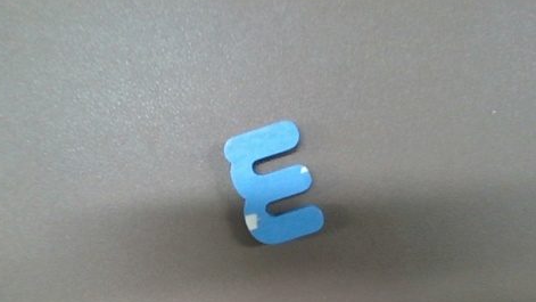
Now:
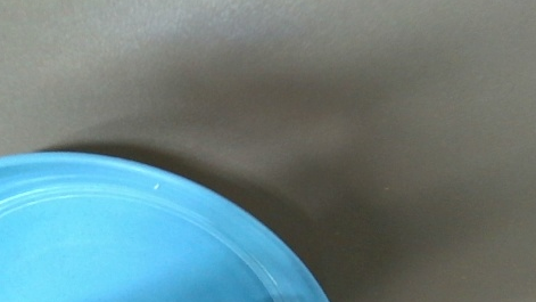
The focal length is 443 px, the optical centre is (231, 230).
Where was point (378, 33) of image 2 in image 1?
out of view
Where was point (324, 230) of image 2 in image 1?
out of view
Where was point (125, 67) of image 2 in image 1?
out of view
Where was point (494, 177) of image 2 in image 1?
out of view
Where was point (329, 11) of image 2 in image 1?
out of view
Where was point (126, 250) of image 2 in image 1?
out of view
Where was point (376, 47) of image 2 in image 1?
out of view
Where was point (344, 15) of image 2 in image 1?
out of view
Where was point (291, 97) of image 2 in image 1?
out of view
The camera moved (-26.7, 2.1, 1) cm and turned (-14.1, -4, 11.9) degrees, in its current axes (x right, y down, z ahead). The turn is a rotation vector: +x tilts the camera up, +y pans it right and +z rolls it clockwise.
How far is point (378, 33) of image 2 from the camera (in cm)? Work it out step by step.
Same point in image 1: out of view, so can't triangulate
Estimated depth ~ 14.1 cm
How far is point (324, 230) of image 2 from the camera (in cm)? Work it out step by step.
Same point in image 1: out of view, so can't triangulate
Estimated depth ~ 16.8 cm
